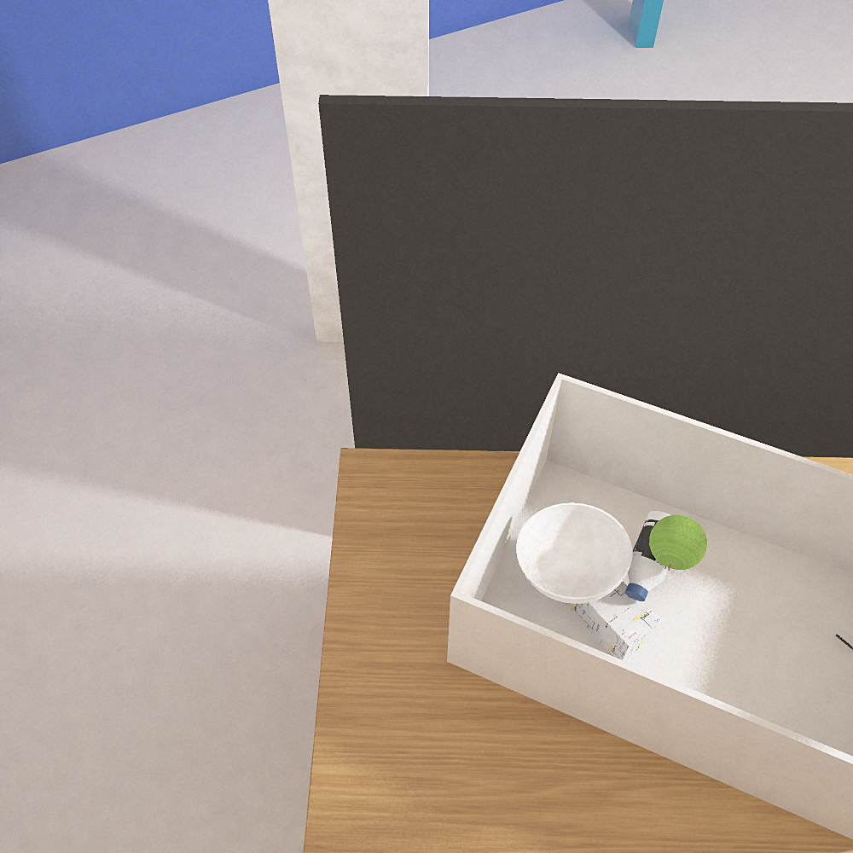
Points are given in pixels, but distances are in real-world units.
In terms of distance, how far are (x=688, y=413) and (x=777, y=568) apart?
0.474m

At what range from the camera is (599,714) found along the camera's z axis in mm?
1254

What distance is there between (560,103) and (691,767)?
3.045 ft

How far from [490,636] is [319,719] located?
28.4 centimetres

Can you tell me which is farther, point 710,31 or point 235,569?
point 710,31

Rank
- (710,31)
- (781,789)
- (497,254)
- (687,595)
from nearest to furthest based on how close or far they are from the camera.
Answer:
(781,789) → (687,595) → (497,254) → (710,31)

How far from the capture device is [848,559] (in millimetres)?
1409

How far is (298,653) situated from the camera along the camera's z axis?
7.004 ft

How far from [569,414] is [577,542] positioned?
0.199 m

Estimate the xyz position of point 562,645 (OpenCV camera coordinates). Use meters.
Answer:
(0.168, 0.270, 1.140)

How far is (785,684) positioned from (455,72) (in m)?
2.776

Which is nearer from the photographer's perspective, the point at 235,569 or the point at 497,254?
the point at 497,254

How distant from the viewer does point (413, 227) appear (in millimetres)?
1461

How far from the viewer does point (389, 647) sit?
1.361 metres

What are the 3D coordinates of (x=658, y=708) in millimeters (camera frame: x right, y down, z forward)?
(291, 354, 1159)

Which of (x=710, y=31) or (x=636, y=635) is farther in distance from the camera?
(x=710, y=31)

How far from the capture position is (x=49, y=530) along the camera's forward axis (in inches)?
91.46

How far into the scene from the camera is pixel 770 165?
4.430ft

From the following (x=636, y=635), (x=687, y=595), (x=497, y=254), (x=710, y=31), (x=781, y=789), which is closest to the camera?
(x=781, y=789)

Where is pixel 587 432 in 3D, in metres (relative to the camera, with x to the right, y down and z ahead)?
(0.252, 0.010, 1.449)

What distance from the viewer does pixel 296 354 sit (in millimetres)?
2666

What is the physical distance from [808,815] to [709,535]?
42.8 cm

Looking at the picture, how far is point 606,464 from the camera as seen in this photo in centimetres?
148.9
